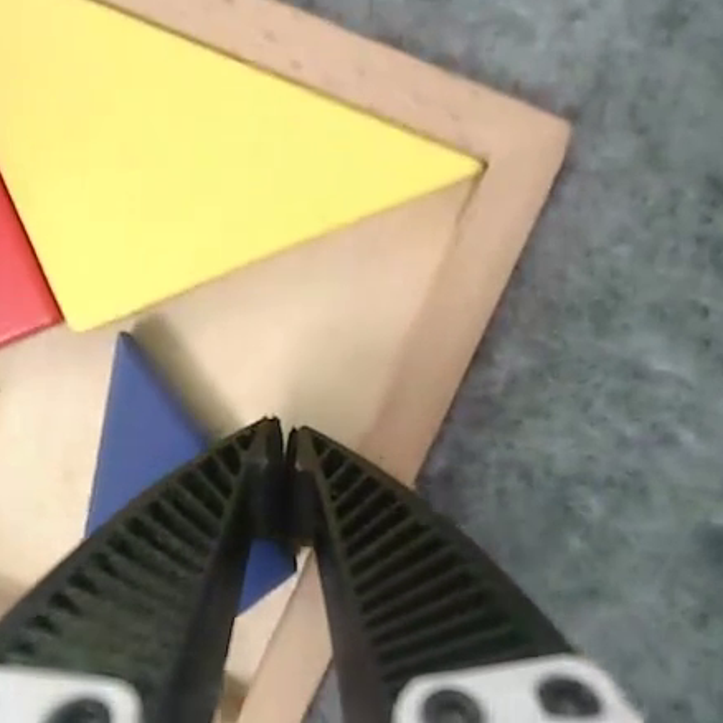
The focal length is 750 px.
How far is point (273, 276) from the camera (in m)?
0.13
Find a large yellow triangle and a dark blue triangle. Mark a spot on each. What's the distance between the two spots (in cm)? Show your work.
Large yellow triangle: pixel (164, 162), depth ≈ 11.7 cm
Dark blue triangle: pixel (149, 438), depth ≈ 12.3 cm
Difference across the image ≈ 4.4 cm
Depth difference = 12.3 − 11.7 = 0.6 cm
Straight-line distance = √(difference across the image² + depth difference²) = √(4.4² + 0.6²) = 4.4 cm
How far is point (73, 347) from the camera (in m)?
0.13
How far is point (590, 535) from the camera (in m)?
0.13
